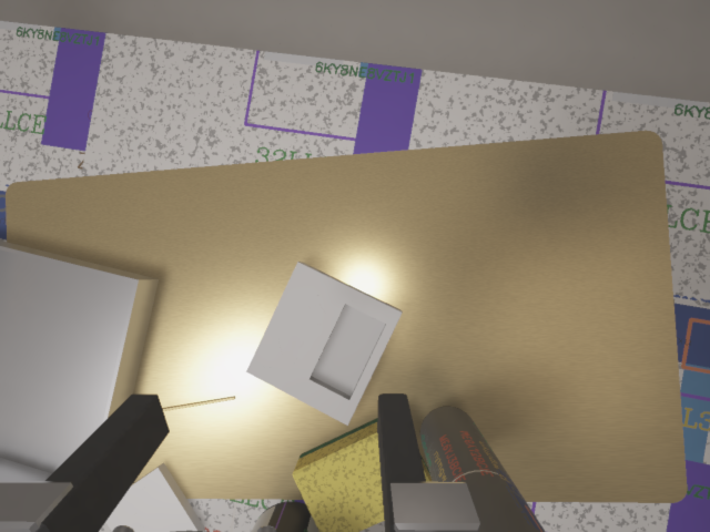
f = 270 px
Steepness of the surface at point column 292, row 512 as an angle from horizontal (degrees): 90°
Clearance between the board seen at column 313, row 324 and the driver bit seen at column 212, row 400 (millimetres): 36 millimeters
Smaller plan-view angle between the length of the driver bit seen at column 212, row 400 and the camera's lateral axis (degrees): 11°
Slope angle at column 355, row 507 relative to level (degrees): 0°
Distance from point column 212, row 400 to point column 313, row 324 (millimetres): 135 millimeters
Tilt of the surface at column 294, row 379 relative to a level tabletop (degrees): 0°
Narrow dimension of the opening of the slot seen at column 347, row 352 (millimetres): 42 millimeters
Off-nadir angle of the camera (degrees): 4°
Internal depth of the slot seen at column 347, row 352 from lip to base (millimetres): 9 millimeters
